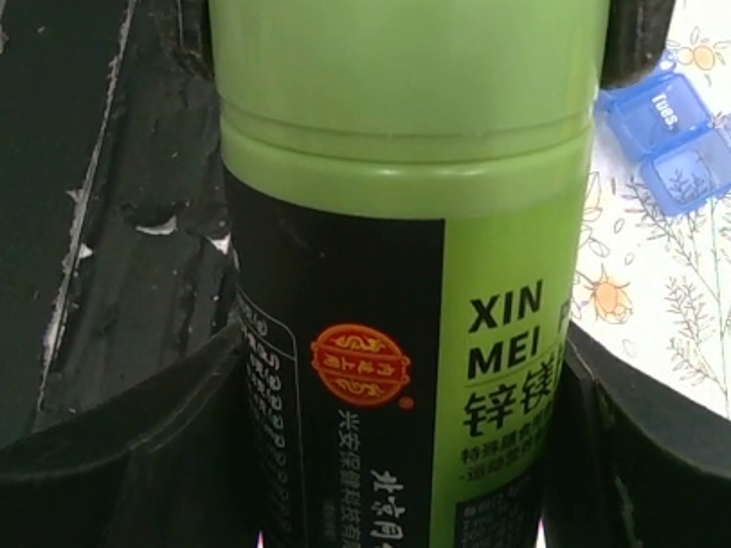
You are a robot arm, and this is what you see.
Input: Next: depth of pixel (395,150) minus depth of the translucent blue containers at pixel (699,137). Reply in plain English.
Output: I'd say -0.224 m.
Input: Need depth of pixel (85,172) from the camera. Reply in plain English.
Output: I'd estimate 0.307 m.
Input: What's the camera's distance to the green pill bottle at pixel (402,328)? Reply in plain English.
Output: 0.084 m, roughly.
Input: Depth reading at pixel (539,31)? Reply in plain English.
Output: That's 0.070 m.
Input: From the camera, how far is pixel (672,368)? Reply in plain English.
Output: Roughly 0.299 m from the viewpoint.
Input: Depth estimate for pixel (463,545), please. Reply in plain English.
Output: About 0.103 m.
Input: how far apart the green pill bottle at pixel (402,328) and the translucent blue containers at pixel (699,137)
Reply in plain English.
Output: Roughly 0.264 m in a straight line.
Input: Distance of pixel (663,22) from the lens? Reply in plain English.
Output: That's 0.082 m.
